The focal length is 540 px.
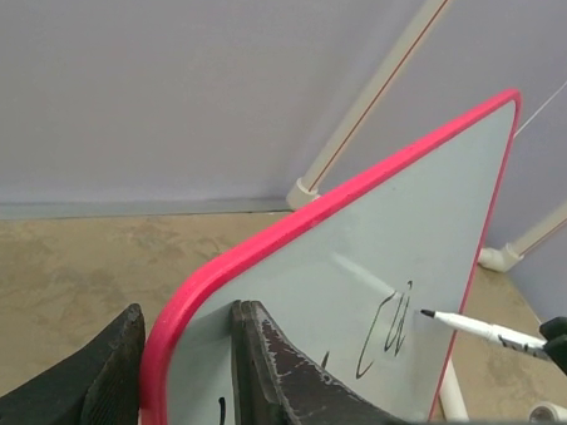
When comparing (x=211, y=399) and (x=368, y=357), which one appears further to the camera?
(x=368, y=357)

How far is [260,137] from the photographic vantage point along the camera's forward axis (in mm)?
698

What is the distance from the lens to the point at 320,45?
0.63 m

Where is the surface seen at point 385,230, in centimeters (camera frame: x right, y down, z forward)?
(3.9, 0.7, 21.4)

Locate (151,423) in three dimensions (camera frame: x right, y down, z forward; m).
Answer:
(-0.032, 0.050, 0.125)

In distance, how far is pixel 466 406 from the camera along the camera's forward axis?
69.4cm

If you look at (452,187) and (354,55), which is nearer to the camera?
(452,187)

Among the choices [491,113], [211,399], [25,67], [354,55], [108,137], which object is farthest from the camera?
[354,55]

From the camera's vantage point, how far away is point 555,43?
0.80 m

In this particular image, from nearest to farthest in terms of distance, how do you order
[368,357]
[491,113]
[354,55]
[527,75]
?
1. [368,357]
2. [491,113]
3. [354,55]
4. [527,75]

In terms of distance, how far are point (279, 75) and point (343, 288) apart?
47.4 cm

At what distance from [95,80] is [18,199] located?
16.9 cm

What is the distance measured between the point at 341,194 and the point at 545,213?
0.84 metres

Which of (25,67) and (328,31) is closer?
(25,67)

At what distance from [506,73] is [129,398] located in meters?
0.82

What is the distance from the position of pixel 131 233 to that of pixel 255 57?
247 mm

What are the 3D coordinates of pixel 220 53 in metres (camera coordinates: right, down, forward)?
(-0.069, -0.168, 0.568)

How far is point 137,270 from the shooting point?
0.59m

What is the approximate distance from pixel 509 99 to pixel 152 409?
0.26 meters

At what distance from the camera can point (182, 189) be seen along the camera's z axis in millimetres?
698

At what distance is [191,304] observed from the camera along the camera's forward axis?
0.12 metres

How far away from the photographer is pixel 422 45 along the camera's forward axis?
2.193 ft

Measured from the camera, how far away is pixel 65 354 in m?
0.48
